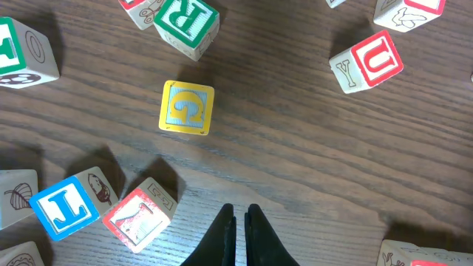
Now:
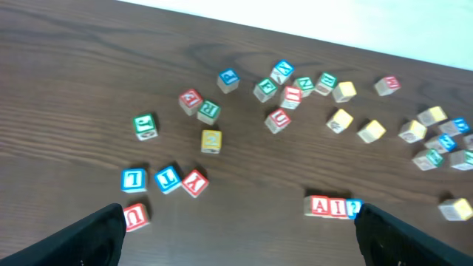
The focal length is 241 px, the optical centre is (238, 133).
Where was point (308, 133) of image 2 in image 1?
[424, 97]
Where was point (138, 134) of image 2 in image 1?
out of view
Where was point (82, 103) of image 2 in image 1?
out of view
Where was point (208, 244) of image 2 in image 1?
out of view
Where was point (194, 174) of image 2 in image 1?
[136, 199]
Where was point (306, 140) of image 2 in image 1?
[414, 114]
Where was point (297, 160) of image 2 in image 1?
[385, 160]
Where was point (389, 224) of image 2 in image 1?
on the gripper
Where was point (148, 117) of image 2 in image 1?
[8, 29]
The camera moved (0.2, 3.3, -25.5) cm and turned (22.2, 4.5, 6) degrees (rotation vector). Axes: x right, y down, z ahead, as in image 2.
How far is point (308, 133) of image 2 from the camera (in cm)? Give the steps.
In image 1: (424, 97)
Lens distortion: small
With the camera's turn undone = (424, 97) rotated by (-22.2, -4.5, -6) degrees = (396, 173)
Shift in x = 396 - 308 = 88 px
Pixels from centre = 396 - 238 = 158 px
Depth = (focal length × move right - pixels from centre × move ahead) / shift = (241 × 0.2 - 158 × (-25.5)) / 88 = (48.2 - (-4029)) / 88 = 4077.2 / 88 = 46.3 cm
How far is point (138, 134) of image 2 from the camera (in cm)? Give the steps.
In image 1: out of view, so can't triangulate
Estimated depth ≈ 38.1 cm
